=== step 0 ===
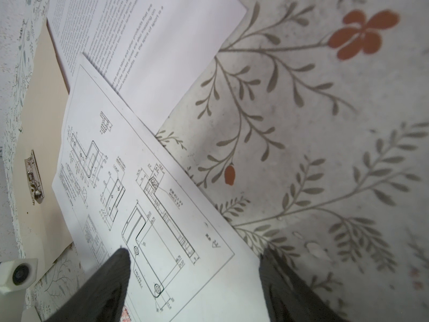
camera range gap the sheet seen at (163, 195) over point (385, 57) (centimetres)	6.7
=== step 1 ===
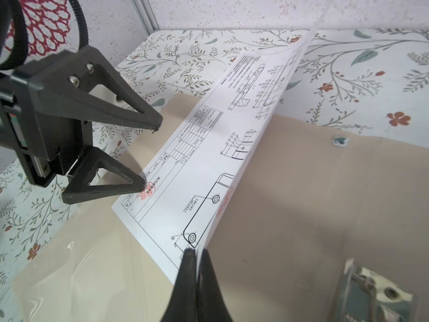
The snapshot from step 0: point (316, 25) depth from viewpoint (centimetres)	8.3
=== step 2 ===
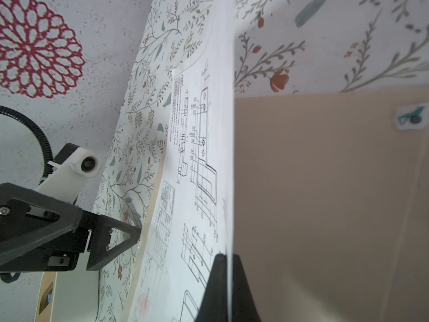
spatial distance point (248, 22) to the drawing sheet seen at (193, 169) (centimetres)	14.4
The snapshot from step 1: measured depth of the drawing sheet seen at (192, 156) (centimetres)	21.6
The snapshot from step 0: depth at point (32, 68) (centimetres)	30.8
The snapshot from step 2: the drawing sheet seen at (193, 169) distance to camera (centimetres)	19.5
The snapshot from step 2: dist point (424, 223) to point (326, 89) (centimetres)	7.9
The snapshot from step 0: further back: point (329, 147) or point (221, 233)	point (221, 233)
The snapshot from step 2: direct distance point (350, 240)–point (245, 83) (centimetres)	13.3
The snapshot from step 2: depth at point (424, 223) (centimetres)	7.2
